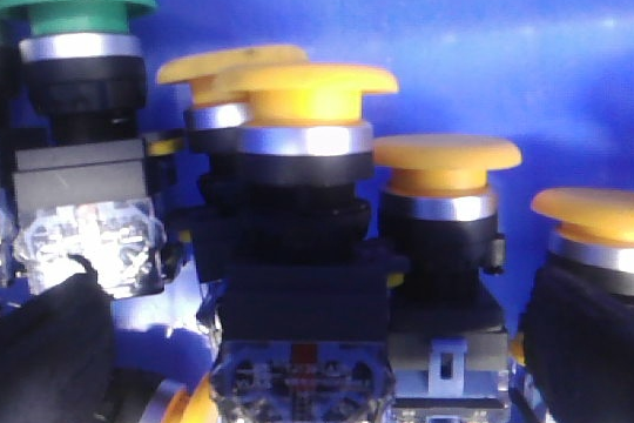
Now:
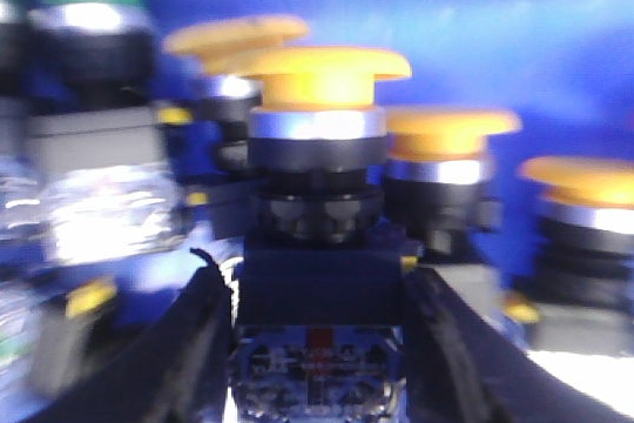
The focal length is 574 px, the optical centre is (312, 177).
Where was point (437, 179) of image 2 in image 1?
[439, 216]
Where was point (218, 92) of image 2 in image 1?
[212, 124]
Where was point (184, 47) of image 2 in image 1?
[177, 77]
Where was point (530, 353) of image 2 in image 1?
hidden
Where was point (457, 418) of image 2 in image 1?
on the gripper
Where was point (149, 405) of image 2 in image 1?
on the gripper
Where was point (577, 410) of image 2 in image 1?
on the gripper
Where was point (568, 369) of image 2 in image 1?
out of view
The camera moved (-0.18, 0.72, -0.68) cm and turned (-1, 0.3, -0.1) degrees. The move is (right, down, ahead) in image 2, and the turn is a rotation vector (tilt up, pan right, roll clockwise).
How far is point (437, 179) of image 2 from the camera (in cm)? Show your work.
In image 1: (439, 216)
Lens distortion: small
With the camera's turn undone = (439, 216) rotated by (1, -0.3, 0.1) degrees = (436, 206)
Disparity in y = 206 - 179 = 27 px
Pixels from centre = 206 - 177 = 29 px
Depth = (focal length · move down - pixels from centre · move ahead) / disparity = (574 · 0.72 - 29 · (-0.68)) / 27 = (413.28 - (-19.72)) / 27 = 433 / 27 = 16.0 cm
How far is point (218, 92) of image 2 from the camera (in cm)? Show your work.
In image 1: (212, 124)
Lens distortion: small
With the camera's turn undone = (212, 124) rotated by (1, -0.3, 0.1) degrees = (209, 114)
Disparity in y = 114 - 92 = 22 px
Pixels from centre = 114 - 177 = -63 px
Depth = (focal length · move down - pixels from centre · move ahead) / disparity = (574 · 0.72 - (-63) · (-0.68)) / 22 = (413.28 - 42.84) / 22 = 370.44 / 22 = 16.8 cm
